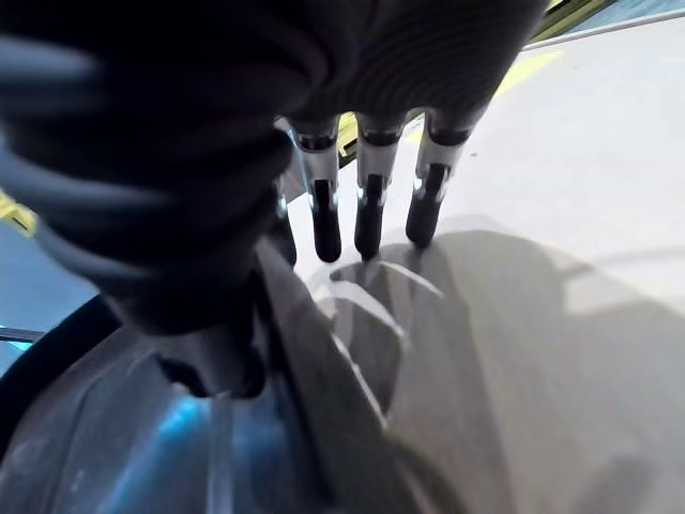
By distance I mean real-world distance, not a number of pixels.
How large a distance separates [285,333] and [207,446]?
0.095 ft

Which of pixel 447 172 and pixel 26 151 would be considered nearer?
pixel 26 151

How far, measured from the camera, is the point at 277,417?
0.213ft

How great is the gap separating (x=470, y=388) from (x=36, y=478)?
5.88 inches

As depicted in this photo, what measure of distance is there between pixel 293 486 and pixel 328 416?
0.012m

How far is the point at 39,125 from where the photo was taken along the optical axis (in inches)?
3.30

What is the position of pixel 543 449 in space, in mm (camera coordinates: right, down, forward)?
(35, 28, 55)

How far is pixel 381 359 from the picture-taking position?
3.55 inches

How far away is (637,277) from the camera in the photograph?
0.078 meters

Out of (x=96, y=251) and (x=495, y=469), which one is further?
(x=96, y=251)

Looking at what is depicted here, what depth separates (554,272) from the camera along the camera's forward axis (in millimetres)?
86

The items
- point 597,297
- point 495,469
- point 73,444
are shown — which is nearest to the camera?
point 495,469

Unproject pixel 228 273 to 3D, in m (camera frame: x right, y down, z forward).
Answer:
(-0.018, 0.000, 0.062)

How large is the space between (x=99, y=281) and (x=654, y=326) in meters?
0.103

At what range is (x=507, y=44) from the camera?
102mm

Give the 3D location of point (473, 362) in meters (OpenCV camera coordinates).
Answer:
(0.032, 0.019, 0.074)

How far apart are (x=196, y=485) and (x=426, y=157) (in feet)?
0.398

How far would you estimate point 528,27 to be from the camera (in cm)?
10.7

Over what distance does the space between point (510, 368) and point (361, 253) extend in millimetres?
99

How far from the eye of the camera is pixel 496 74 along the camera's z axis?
82mm

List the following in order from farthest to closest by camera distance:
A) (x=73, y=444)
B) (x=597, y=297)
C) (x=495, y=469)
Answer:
(x=73, y=444) > (x=597, y=297) > (x=495, y=469)

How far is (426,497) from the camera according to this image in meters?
0.062

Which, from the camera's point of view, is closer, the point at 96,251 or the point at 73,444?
the point at 96,251
